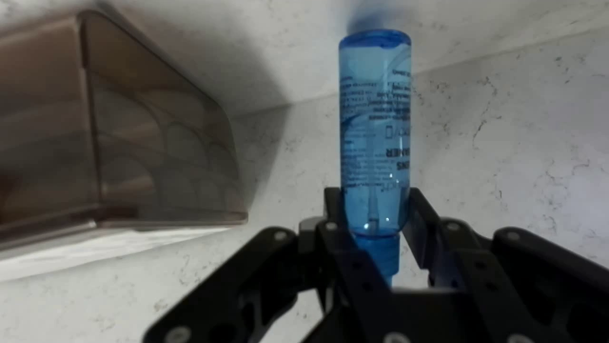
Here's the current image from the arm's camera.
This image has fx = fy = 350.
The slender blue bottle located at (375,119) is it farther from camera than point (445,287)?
yes
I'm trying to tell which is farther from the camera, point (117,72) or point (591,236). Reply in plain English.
Probably point (591,236).
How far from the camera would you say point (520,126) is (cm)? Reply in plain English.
Point (520,126) sits about 22.0 centimetres away.
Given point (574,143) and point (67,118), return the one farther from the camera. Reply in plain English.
I'd go with point (574,143).
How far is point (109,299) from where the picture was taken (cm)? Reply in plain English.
It's roughly 23.8 centimetres from the lens.
